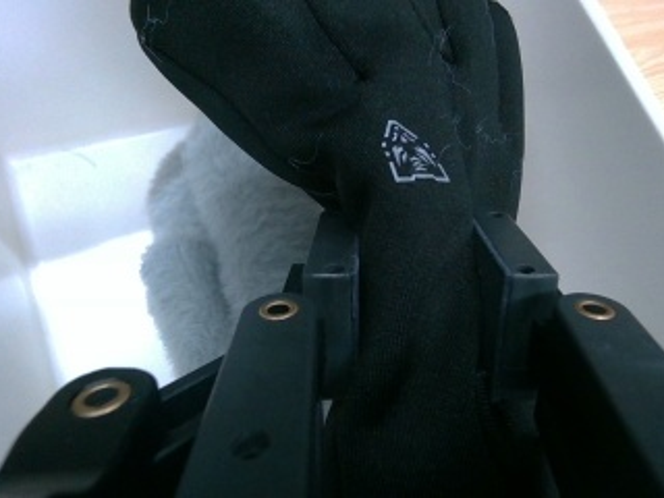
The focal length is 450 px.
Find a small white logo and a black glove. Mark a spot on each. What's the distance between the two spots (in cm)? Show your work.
Small white logo: pixel (413, 162), depth ≈ 9.8 cm
Black glove: pixel (362, 90), depth ≈ 10.2 cm
Gap in the image plane ≈ 2.1 cm
Depth gap = 10.2 − 9.8 = 0.4 cm
Straight-line distance = √(gap in the image plane² + depth gap²) = √(2.1² + 0.4²) = 2.1 cm
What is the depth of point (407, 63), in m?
0.10
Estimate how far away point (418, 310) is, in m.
0.09
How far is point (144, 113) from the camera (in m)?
0.23
